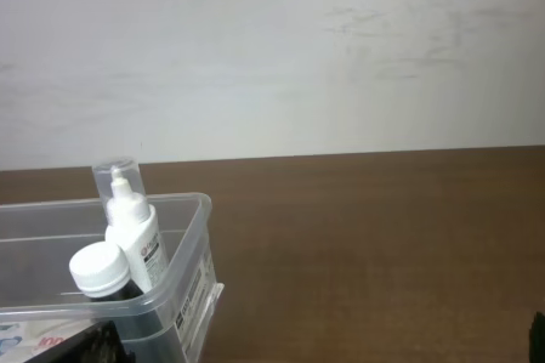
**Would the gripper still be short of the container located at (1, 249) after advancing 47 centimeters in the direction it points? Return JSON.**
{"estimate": false}

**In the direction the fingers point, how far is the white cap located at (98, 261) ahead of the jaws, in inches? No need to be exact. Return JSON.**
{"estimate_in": 5}

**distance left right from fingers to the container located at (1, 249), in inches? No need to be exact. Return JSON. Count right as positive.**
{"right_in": -11}

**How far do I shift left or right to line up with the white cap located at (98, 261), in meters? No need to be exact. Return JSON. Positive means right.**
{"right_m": -0.13}

